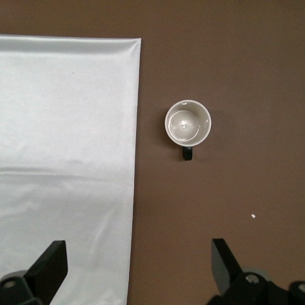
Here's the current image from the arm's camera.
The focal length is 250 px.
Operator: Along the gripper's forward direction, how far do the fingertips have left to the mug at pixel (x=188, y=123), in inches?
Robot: 17.0 inches
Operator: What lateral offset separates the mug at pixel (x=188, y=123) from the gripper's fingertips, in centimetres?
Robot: 9.1 centimetres to the right
